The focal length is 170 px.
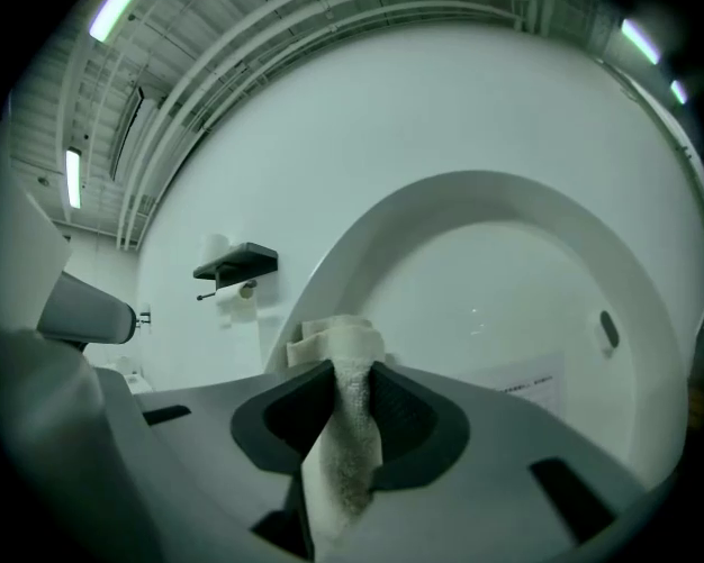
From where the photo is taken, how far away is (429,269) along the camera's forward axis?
0.149m

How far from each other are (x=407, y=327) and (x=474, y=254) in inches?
3.68

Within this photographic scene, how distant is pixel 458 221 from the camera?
15.2 cm

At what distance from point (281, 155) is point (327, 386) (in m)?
0.648

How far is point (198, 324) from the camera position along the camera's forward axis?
20.82 inches

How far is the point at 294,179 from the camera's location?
42.2 centimetres

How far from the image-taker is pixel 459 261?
143 mm

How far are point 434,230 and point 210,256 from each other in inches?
21.19

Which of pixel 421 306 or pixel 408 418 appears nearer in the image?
pixel 408 418

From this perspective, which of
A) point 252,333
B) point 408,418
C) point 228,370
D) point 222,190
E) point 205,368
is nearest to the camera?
point 408,418

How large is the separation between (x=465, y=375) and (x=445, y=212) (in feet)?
0.489

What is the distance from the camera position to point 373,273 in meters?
0.157

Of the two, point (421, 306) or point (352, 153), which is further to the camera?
point (352, 153)

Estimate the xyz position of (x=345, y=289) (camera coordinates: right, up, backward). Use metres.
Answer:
(-0.005, -0.007, -0.149)

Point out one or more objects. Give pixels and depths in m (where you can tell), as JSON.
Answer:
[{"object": "dark wall shelf", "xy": [238, 264], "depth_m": 0.394}, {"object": "open industrial ceiling", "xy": [215, 64]}, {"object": "raised toilet lid", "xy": [520, 279]}, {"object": "pale cloth", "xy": [337, 335], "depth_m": 0.107}]

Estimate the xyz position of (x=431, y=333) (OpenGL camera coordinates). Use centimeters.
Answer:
(6.5, -4.2, -12.9)

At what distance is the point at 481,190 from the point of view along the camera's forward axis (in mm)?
131

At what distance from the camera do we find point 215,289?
1.634 ft
